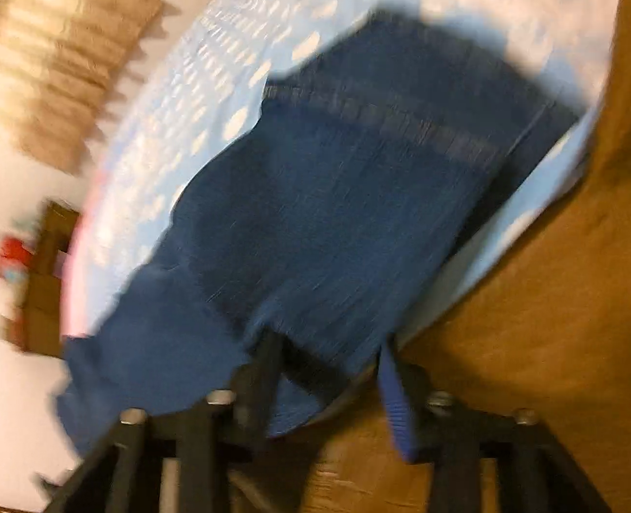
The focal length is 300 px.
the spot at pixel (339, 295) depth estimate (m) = 0.118
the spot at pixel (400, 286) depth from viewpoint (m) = 0.110
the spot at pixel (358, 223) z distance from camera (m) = 0.122
